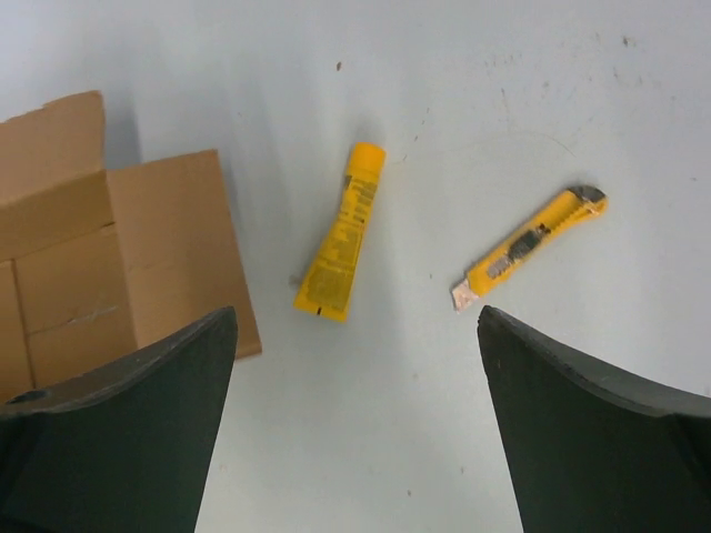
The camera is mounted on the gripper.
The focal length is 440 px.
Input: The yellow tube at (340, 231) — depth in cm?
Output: About 35.8 cm
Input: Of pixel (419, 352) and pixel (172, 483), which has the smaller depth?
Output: Pixel (172, 483)
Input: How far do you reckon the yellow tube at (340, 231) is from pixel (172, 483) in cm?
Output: About 27.2 cm
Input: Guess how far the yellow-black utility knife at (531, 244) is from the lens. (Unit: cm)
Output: About 34.9 cm
